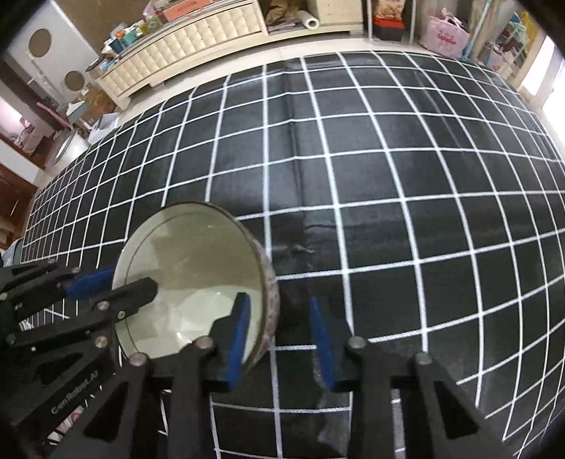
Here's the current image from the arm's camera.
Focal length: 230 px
<question>What's the distance from my viewpoint to the spot at pixel <386, 337> in centimetres?</question>
<answer>The z-distance from the camera to the spot at pixel <386, 337> is 12.7 cm.</answer>
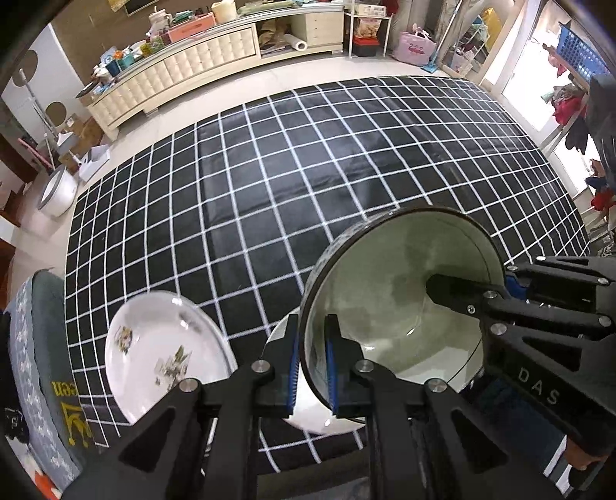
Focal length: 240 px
<question>What's the distance from my viewpoint to the spot at pixel <384, 335> in centimetres?</question>
<answer>The z-distance from the camera to the spot at pixel <384, 335> is 13.8 cm.</answer>
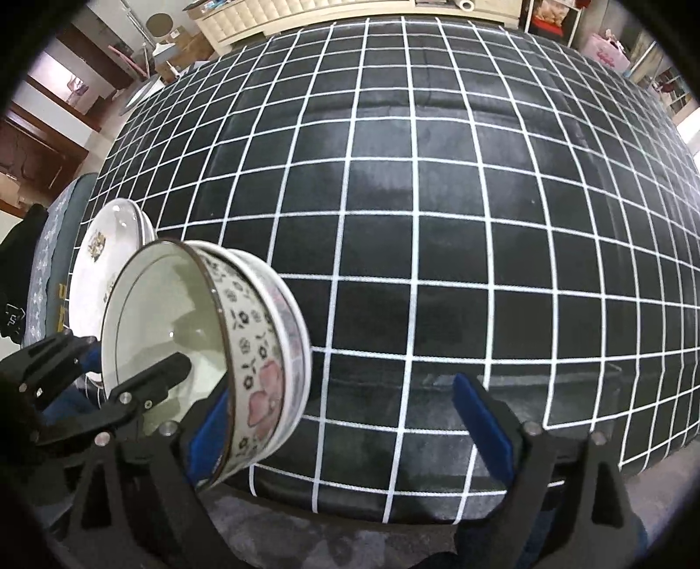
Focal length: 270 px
<question>What's the distance from my viewpoint to the spot at pixel <545, 406> in centimetres?</question>
<answer>The z-distance from the camera to the spot at pixel <545, 406> is 13.4 cm.</answer>
